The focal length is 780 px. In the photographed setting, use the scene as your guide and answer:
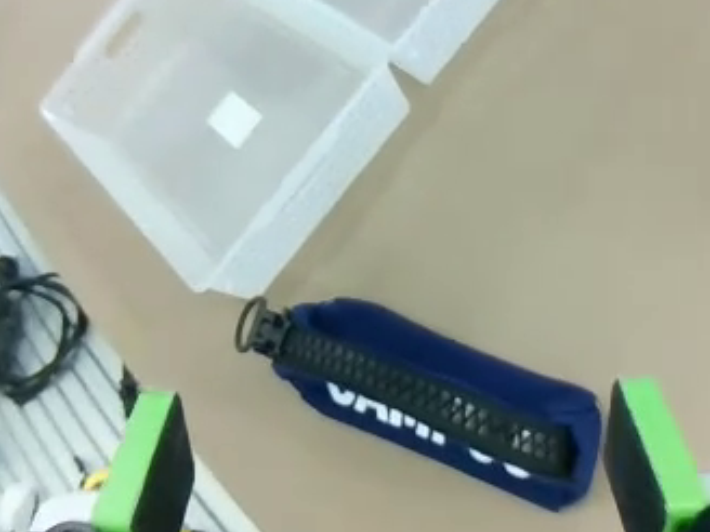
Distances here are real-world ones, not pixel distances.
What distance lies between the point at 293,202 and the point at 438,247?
106 mm

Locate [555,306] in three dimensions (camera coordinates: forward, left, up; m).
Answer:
(0.499, -0.129, -0.027)

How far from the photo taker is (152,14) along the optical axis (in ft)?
2.27

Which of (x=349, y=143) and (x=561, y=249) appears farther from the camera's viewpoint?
(x=349, y=143)

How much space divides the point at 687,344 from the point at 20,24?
2.696 feet

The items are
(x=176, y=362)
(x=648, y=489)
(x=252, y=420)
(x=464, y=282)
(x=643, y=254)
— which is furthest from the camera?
(x=176, y=362)

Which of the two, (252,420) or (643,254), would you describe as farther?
(252,420)

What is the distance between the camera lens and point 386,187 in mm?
582

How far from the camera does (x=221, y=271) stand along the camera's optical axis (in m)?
0.54

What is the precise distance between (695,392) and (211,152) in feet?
1.43

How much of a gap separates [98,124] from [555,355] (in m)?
0.48

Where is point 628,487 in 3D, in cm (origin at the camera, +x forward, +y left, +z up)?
(12.1, -4.4, -3.7)

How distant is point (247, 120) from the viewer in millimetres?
659

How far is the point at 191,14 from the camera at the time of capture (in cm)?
71.7

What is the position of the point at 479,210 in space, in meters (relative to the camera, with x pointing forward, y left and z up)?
(0.543, -0.087, 0.038)

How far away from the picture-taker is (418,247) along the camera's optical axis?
21.88 inches

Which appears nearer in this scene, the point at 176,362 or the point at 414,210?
the point at 414,210

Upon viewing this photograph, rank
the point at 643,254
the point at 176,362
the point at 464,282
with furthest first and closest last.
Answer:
the point at 176,362 → the point at 464,282 → the point at 643,254

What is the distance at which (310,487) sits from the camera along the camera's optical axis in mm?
540

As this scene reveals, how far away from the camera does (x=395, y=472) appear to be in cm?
51.6

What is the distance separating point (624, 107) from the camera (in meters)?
0.52

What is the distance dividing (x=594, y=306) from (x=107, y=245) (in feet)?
1.42

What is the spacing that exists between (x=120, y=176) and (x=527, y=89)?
348 mm
